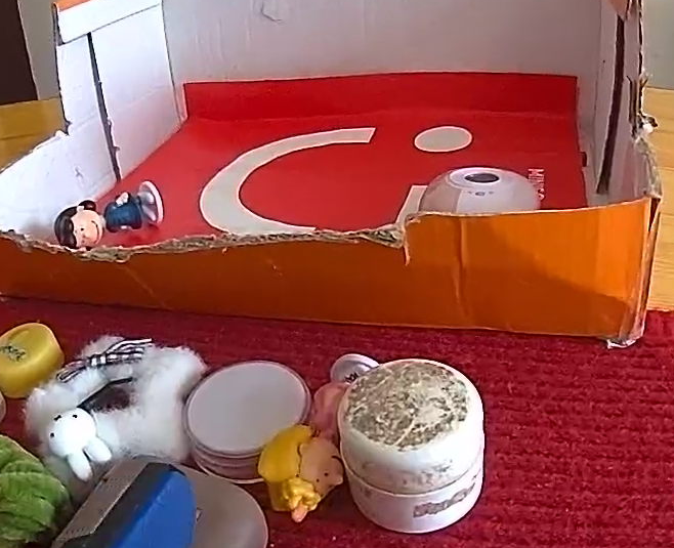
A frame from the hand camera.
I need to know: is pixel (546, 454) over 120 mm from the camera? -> Yes.
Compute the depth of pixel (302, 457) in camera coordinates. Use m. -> I'd estimate 0.15 m.
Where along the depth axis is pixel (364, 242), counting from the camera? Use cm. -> Close to 17 cm.
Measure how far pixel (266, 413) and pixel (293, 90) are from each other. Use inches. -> Straight line: 10 in.
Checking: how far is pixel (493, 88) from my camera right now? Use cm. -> It's 36 cm away.
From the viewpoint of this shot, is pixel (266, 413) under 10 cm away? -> No.
